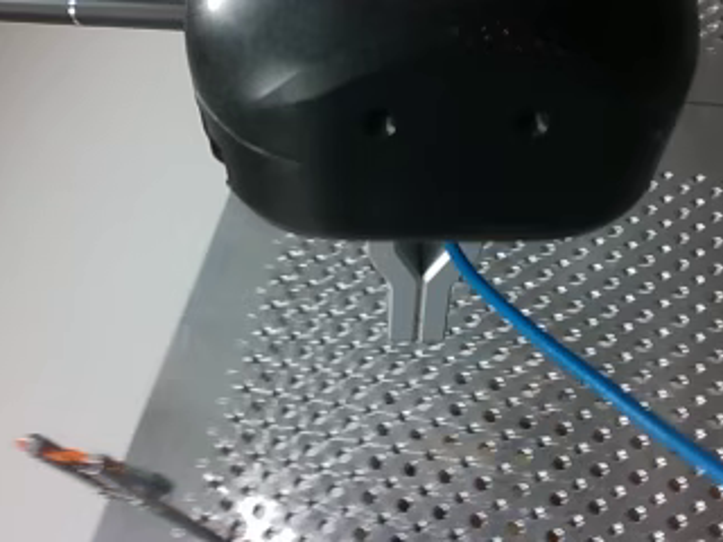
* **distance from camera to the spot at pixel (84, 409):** 44.5cm
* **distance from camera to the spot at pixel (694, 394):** 38.4cm
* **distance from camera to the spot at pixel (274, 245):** 48.1cm
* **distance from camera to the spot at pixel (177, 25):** 68.4cm
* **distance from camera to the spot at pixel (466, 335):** 42.4cm
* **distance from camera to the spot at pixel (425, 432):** 39.5cm
